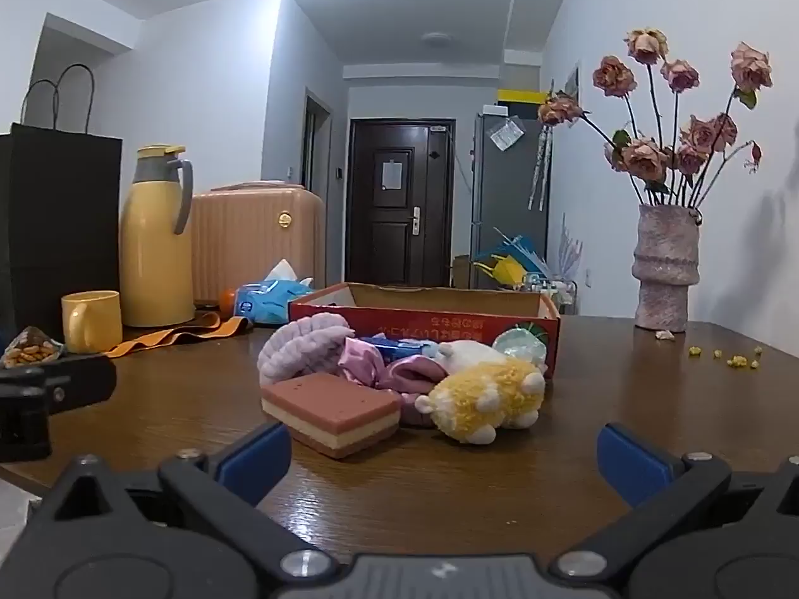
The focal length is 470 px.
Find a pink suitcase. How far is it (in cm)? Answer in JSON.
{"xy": [250, 225], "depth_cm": 83.7}
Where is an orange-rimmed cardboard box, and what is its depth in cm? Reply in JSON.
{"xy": [453, 319], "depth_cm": 54.1}
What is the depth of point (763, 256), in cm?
78.5
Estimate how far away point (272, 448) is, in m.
0.113
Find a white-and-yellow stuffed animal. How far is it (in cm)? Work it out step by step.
Pixel: (488, 396)
Opposite edges: (469, 368), (495, 429)
Span in the image = √((495 - 469)² + (429 - 368)²) = 66 px
Actual span ≈ 5.3 cm
Depth = focal length × actual span / span in the image = 470 × 5.3 / 66 = 37.7 cm
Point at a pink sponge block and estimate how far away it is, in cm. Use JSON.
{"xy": [337, 416], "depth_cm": 32.9}
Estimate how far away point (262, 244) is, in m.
0.842
